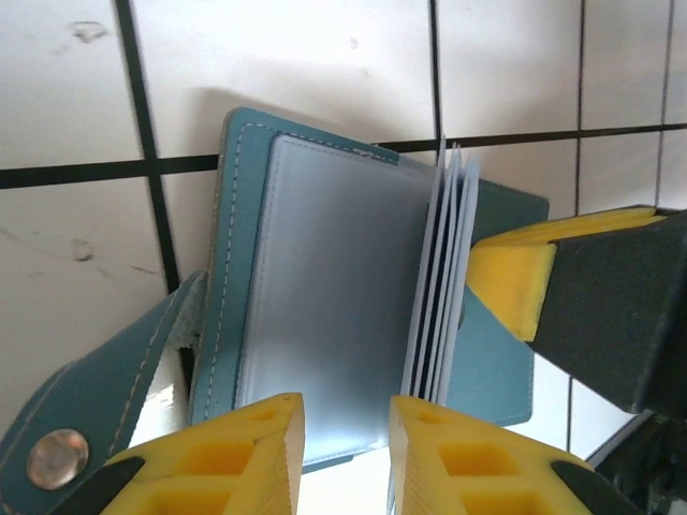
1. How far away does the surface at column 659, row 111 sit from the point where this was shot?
~26 centimeters
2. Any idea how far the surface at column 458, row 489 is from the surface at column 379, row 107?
~12 centimeters
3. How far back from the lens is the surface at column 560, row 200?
~21 centimeters
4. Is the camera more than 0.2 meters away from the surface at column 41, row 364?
nope
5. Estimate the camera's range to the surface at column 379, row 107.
~14 centimeters
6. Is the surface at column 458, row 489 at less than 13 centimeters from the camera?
yep
